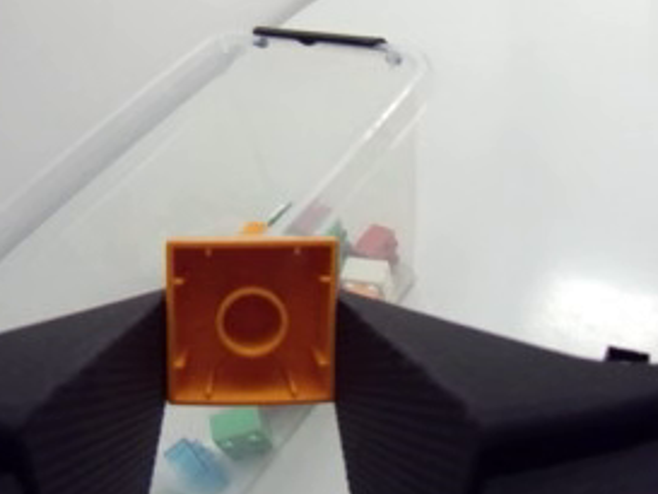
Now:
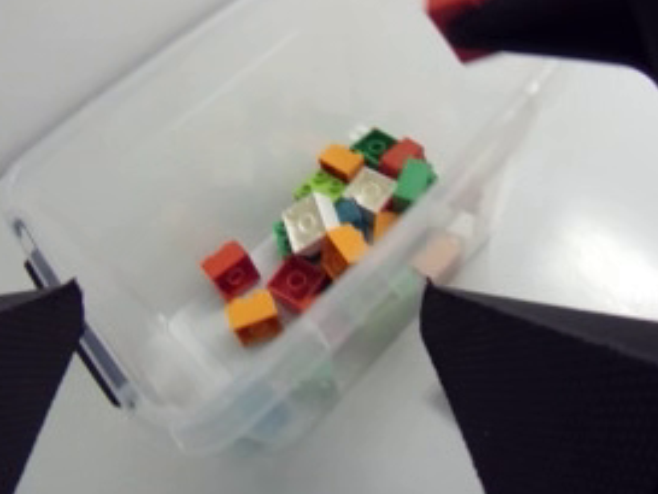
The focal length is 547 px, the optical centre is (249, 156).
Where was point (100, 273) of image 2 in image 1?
hidden
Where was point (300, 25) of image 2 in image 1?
[197, 113]
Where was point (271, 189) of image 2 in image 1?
hidden
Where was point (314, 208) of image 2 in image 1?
hidden
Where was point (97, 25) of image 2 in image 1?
[39, 145]
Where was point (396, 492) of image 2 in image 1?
out of view
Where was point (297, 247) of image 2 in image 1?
hidden
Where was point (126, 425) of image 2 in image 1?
out of view
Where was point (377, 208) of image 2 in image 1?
hidden
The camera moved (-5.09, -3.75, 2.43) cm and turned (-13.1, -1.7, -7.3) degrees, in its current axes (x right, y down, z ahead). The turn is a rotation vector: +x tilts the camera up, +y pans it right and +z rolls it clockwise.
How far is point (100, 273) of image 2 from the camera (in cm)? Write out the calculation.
Same point in image 1: hidden, so can't triangulate
Depth: about 32.0 cm
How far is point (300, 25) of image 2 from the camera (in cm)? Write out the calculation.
Same point in image 1: (197, 113)
Lens distortion: small
With the camera's turn undone = (197, 113) rotated by (13.1, 1.7, 7.3) degrees = (226, -23)
Shift in x = 226 - 300 = -74 px
Pixels from centre = 226 - 249 = -23 px
Depth = (focal length * move right - pixels from centre * move ahead) / shift = (547 * (-5.09) - (-23) * 2.43) / (-74) = (-2784.23 - (-55.89)) / (-74) = -2728.34 / (-74) = 36.9 cm
